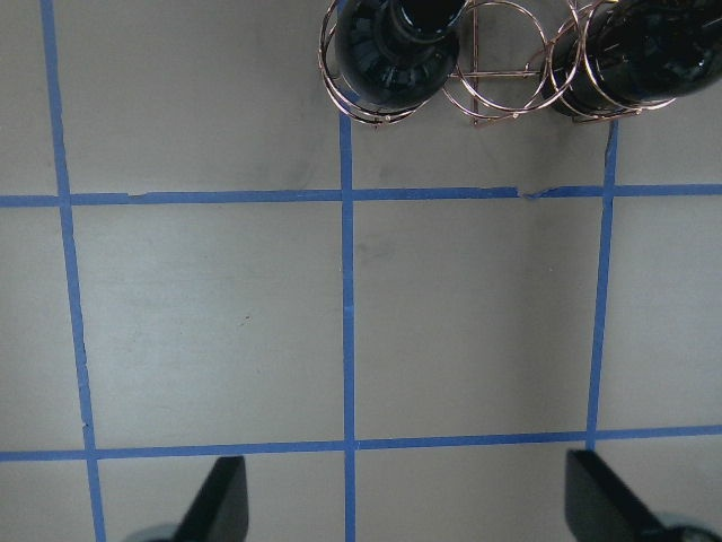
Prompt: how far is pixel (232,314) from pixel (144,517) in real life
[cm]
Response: 22.5 centimeters.

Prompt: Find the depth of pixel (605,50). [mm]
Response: 332 millimeters.

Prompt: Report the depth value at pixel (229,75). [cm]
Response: 43.9 centimeters.

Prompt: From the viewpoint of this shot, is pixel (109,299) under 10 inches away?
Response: No.

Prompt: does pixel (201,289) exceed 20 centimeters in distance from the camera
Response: Yes.

